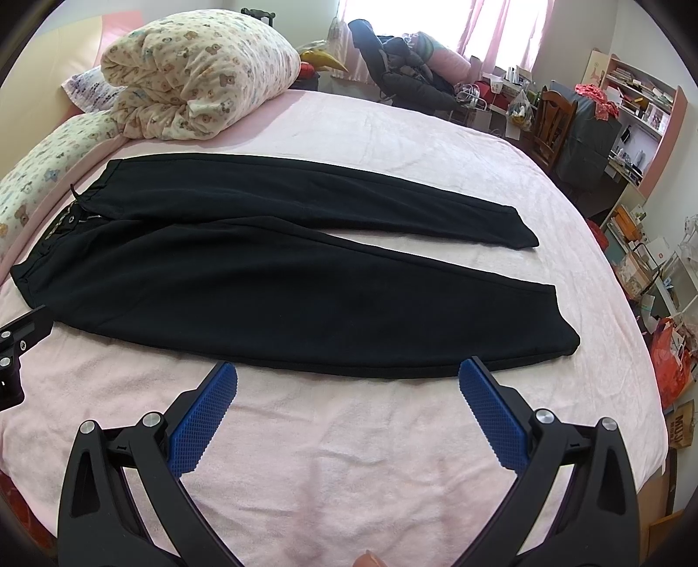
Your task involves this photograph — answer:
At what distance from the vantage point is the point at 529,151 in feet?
4.86

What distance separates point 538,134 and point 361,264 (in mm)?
1979

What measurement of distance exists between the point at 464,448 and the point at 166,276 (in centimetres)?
37.0

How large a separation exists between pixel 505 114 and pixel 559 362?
1.99 meters

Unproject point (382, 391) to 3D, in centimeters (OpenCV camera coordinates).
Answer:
(3.3, 10.2, 24.2)

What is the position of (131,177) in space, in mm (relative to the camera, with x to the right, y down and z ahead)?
(-417, -205, 365)

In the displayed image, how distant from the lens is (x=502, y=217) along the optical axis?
0.48m

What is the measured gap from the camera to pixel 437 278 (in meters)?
0.34

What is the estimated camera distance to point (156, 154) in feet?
1.40

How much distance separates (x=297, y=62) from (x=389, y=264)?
37.67 inches

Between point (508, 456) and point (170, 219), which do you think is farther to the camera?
point (170, 219)

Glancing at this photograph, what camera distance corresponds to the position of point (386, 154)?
0.59 m

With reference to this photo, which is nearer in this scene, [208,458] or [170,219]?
[208,458]

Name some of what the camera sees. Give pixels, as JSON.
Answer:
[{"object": "wooden chair", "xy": [554, 118]}]

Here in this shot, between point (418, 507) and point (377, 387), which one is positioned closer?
point (418, 507)

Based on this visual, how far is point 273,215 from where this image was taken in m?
0.34

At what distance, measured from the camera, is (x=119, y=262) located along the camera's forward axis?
0.840ft

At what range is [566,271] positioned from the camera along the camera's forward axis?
0.43 meters
